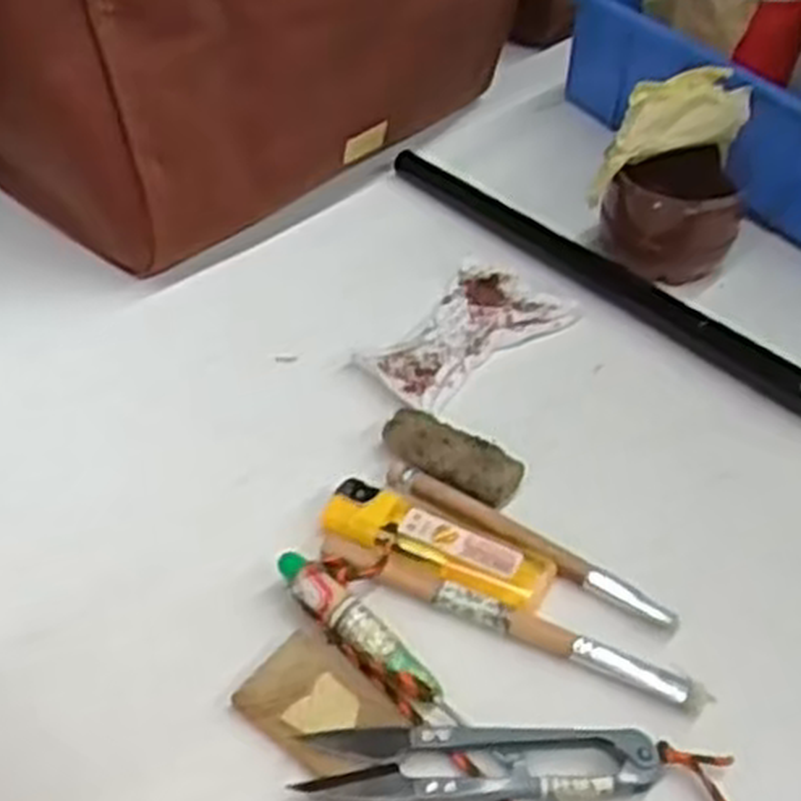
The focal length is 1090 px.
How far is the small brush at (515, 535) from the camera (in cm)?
37.3
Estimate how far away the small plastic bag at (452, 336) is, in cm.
44.7
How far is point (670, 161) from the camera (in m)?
0.453
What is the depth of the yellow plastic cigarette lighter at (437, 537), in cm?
36.5
